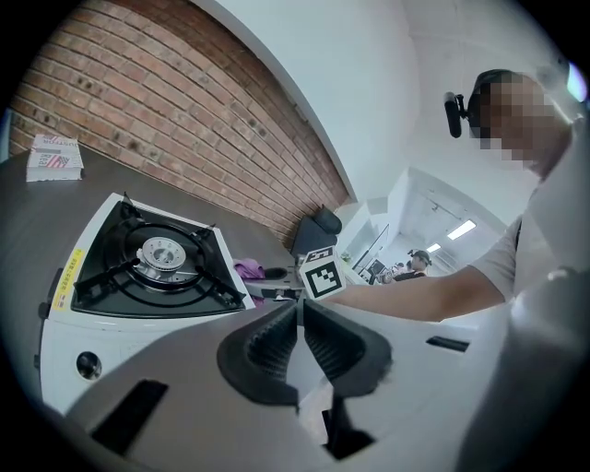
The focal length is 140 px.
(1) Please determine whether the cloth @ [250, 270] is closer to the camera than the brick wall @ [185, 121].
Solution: yes
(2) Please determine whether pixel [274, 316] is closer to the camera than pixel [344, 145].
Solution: yes
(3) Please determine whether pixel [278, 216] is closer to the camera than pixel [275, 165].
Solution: no
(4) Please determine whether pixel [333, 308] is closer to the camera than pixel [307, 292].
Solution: yes
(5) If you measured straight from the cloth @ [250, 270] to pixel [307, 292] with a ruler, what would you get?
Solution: 0.116 m
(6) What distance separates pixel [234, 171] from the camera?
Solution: 0.638 m
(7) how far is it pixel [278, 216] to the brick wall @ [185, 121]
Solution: 0.771 m
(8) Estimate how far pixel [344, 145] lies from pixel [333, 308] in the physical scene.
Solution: 0.978 m
